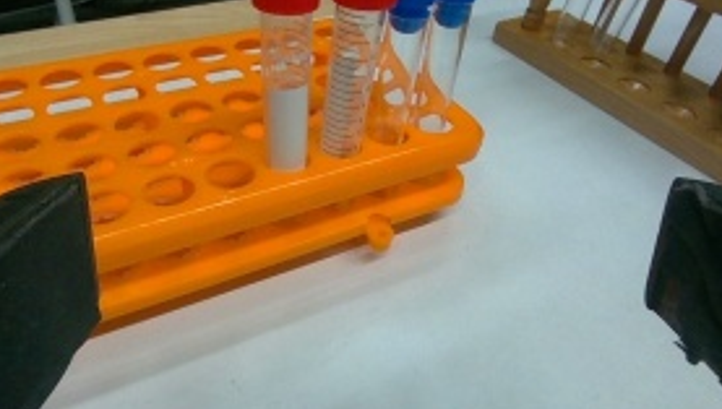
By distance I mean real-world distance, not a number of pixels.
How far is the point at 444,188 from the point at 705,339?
172 millimetres

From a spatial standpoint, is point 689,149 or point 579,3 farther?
point 579,3

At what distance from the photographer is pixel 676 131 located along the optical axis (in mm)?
328

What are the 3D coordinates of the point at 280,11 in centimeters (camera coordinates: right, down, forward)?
(-2.4, -5.7, 16.3)

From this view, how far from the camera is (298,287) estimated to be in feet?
0.752

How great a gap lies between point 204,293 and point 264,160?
2.31 inches

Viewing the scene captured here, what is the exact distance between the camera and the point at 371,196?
0.768 ft

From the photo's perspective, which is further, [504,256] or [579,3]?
[579,3]

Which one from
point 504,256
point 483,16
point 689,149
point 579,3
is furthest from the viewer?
point 483,16

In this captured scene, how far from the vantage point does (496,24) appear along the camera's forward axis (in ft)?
1.341

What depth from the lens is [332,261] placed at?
0.792ft

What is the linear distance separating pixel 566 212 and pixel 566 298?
5.6 cm

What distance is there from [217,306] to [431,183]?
0.338 ft

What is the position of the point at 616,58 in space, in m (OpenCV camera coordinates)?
(0.168, -0.097, 0.383)

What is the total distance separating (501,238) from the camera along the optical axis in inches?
10.43

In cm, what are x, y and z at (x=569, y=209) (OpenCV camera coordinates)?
(10.1, 0.2, 28.5)

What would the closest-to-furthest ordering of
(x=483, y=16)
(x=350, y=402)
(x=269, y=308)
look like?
(x=350, y=402)
(x=269, y=308)
(x=483, y=16)

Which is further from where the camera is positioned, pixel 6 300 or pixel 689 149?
pixel 689 149

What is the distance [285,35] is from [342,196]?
2.71 inches

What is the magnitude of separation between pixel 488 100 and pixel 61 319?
315mm

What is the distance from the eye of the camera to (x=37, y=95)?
22.4 centimetres

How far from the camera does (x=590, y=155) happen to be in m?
0.323

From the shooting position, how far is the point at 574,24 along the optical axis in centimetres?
41.4
